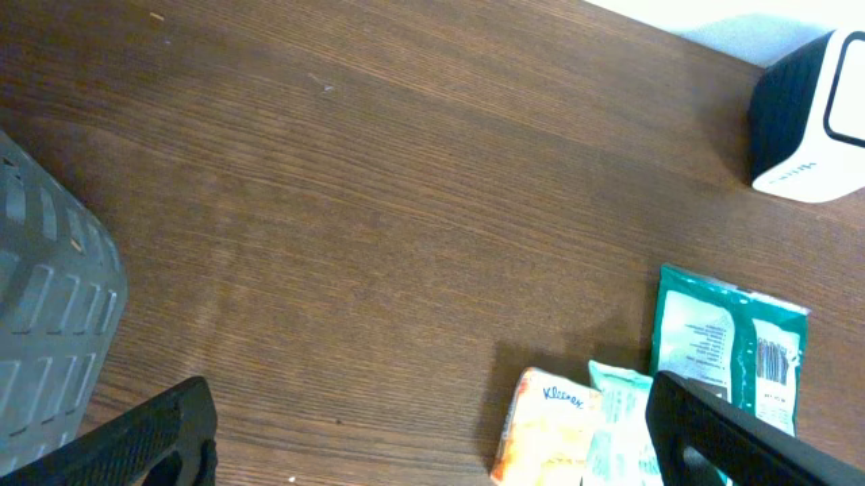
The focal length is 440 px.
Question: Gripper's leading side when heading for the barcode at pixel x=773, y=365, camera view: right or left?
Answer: right

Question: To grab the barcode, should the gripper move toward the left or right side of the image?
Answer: right

